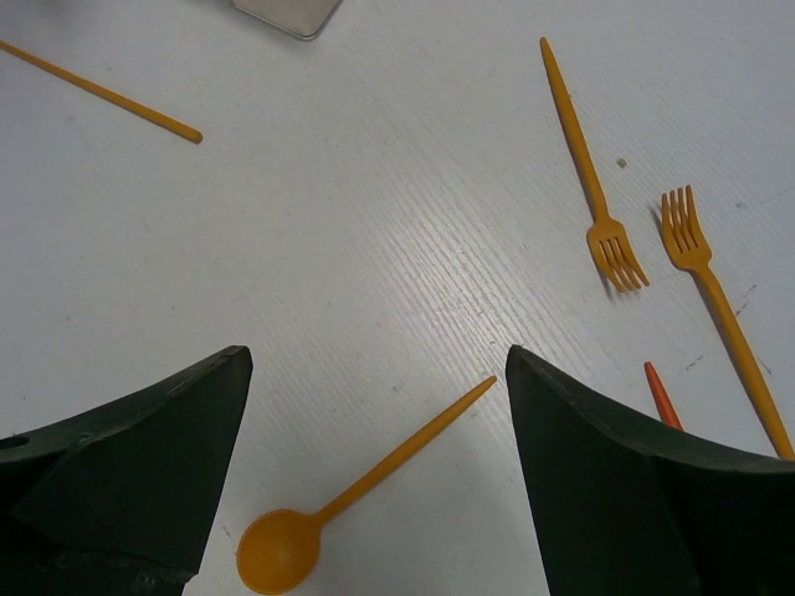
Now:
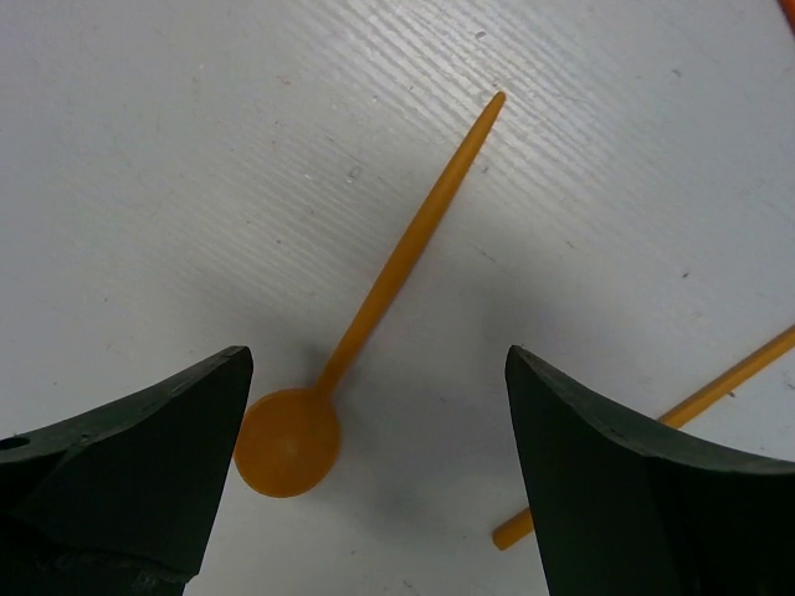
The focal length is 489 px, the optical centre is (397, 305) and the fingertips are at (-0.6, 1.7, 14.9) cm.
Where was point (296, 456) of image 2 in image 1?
[281, 565]
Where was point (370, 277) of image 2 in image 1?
[382, 455]
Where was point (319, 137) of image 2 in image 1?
[384, 360]
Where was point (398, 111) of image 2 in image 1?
[434, 363]
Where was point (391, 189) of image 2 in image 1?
[415, 406]
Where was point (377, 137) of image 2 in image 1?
[417, 373]
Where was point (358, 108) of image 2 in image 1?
[413, 354]
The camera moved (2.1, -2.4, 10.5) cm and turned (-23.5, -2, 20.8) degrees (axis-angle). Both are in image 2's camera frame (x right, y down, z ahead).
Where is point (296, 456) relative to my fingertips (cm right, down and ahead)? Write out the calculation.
In image 1: (281, 565)
Lens distortion: small
With the camera's turn undone = (281, 565) rotated by (23.5, 2, -20.8) degrees = (365, 364)
Shift in y = 364 − 456 = -92 px
Pixels from centre = 364 − 305 = 59 px
Depth = (focal length × move down − pixels from centre × move ahead) / shift = (489 × (-2.4) − 59 × 10.5) / (-92) = (-1173.6 − 619.5) / (-92) = -1793.1 / (-92) = 19.5 cm
Right of the camera = (x − centre x) × depth / focal length = (296 − 397) × 19.5 / 489 = -4.0 cm
Down from the camera = (y − centre y) × depth / focal length = (456 − 305) × 19.5 / 489 = 6.0 cm
From the fingertips = (right, down, depth) − fingertips = (-4.0, 6.0, 19.5) − (-0.6, 1.7, 14.9) = (-3.4, 4.3, 4.6) cm
Between the fingers? no
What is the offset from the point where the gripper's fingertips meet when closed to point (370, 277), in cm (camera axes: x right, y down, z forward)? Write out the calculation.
In image 1: (382, 455)
Lens distortion: small
With the camera's turn undone = (382, 455) rotated by (23.5, 2, -20.8) degrees = (416, 247)
Shift in x = 416 − 370 = 46 px
Pixels from centre = 416 − 397 = 19 px
Depth = (focal length × move right − pixels from centre × move ahead) / shift = (489 × 2.1 − 19 × 10.5) / 46 = (1026.9 − 199.5) / 46 = 827.4 / 46 = 18.0 cm
Right of the camera = (x − centre x) × depth / focal length = (370 − 397) × 18.0 / 489 = -1.0 cm
Down from the camera = (y − centre y) × depth / focal length = (277 − 305) × 18.0 / 489 = -1.0 cm
From the fingertips = (right, down, depth) − fingertips = (-1.0, -1.0, 18.0) − (-0.6, 1.7, 14.9) = (-0.4, -2.7, 3.1) cm
Between the fingers? no
